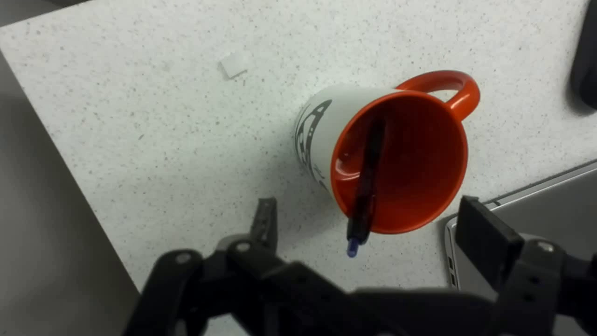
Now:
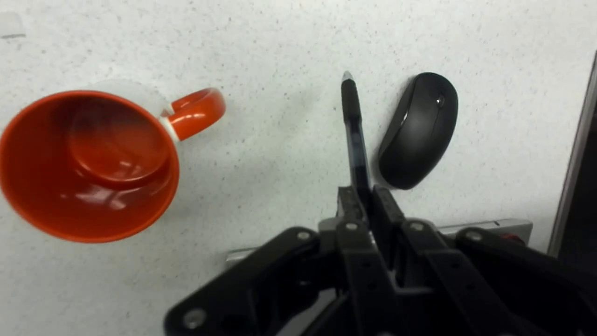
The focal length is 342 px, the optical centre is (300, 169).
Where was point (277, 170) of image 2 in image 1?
[473, 129]
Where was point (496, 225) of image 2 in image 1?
out of view
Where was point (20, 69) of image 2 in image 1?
[248, 102]
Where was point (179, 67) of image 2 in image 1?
[373, 56]
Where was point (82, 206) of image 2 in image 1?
hidden
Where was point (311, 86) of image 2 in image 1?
[494, 33]
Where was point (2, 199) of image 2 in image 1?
hidden
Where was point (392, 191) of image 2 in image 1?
[589, 118]
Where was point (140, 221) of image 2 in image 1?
[432, 204]
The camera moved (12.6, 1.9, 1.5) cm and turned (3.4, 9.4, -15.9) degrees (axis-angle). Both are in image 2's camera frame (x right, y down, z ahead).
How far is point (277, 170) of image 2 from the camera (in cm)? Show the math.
In image 1: (473, 129)
Lens distortion: small
Without the rotation = (473, 129) rotated by (-3.4, -9.4, 15.9) degrees = (409, 189)
Disparity in x = 409 - 277 = 132 px
Pixels from centre = 409 - 300 = 109 px
Depth = (focal length * move right - pixels from centre * move ahead) / disparity = (342 * 12.6 - 109 * 1.5) / 132 = (4309.2 - 163.5) / 132 = 4145.7 / 132 = 31.4 cm
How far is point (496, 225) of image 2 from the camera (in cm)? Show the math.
In image 1: out of view, so can't triangulate
Depth ≈ 40.4 cm
